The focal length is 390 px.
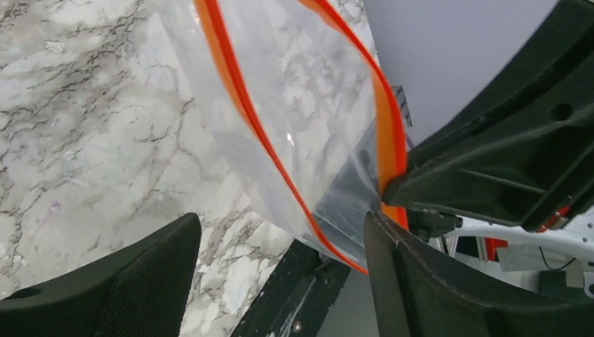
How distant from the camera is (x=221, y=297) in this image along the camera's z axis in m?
0.349

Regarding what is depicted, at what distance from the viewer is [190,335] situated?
319 mm

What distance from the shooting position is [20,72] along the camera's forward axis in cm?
22.5

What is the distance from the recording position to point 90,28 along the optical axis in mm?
259

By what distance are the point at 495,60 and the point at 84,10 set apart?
0.603 meters

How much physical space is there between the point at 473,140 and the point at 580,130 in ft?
0.157

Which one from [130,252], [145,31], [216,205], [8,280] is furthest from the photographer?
[216,205]

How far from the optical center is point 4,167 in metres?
0.217

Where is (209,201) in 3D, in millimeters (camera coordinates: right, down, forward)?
(-77, 29, 342)

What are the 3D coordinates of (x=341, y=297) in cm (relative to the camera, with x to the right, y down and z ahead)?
(6.2, 17.9, 53.2)

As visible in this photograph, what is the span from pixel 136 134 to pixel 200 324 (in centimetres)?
16.8

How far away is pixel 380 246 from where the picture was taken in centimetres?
13.4

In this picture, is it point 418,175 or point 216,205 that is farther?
point 216,205

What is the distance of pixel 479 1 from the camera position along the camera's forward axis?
58.8 centimetres

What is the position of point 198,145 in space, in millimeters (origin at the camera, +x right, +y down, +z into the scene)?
(-85, -20, 333)

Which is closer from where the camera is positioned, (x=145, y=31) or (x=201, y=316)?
(x=145, y=31)

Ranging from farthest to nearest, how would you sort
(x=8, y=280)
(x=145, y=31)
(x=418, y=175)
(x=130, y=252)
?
1. (x=145, y=31)
2. (x=8, y=280)
3. (x=418, y=175)
4. (x=130, y=252)

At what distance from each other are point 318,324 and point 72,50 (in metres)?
0.395

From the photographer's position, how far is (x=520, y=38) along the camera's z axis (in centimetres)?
59.2

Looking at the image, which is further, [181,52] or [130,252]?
[181,52]

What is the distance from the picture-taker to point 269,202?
1.314 ft

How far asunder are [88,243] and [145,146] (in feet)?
0.260

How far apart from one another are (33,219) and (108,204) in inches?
1.84
